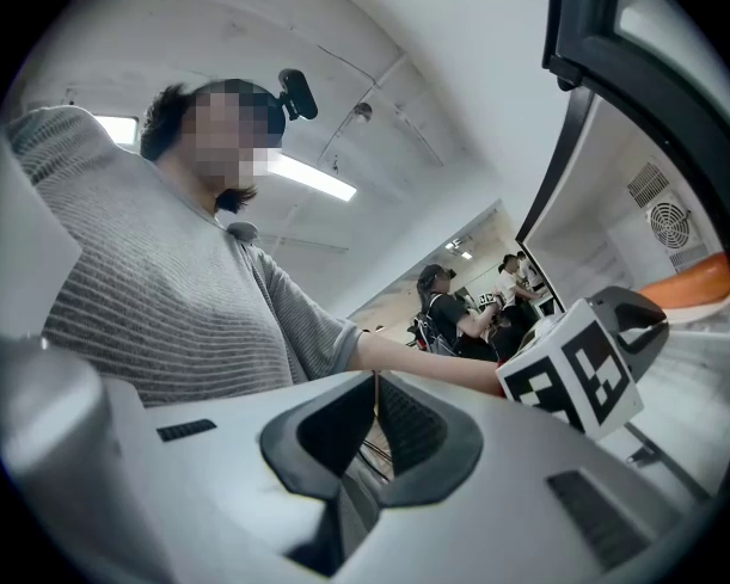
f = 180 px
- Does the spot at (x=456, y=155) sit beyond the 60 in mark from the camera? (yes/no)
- Yes
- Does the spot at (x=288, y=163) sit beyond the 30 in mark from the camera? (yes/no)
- Yes
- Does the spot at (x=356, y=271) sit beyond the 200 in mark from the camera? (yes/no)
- No
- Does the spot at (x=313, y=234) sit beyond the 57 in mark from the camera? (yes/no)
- Yes
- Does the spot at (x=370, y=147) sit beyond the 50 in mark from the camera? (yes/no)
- Yes
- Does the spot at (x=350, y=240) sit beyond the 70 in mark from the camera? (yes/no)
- Yes
